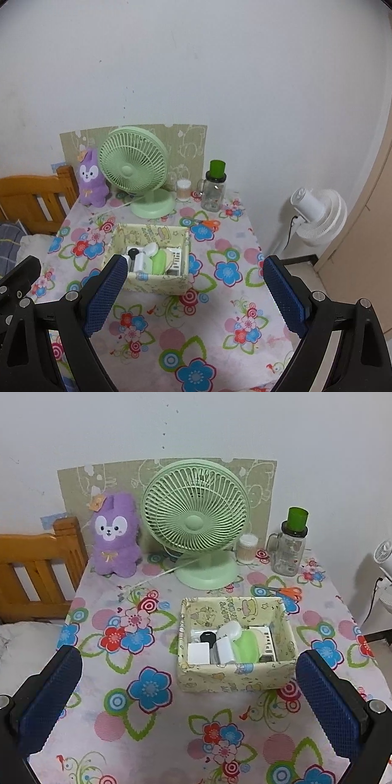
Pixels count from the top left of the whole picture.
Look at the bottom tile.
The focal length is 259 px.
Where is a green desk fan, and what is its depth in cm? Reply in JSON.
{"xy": [195, 524], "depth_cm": 49.2}
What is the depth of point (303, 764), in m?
0.31
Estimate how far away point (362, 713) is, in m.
0.06
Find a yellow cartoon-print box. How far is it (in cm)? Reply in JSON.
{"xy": [237, 677], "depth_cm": 38.9}
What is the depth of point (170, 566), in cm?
73.3
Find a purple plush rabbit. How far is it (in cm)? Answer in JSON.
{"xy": [117, 536], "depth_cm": 64.4}
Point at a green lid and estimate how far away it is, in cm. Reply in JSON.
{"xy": [297, 519], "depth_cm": 59.1}
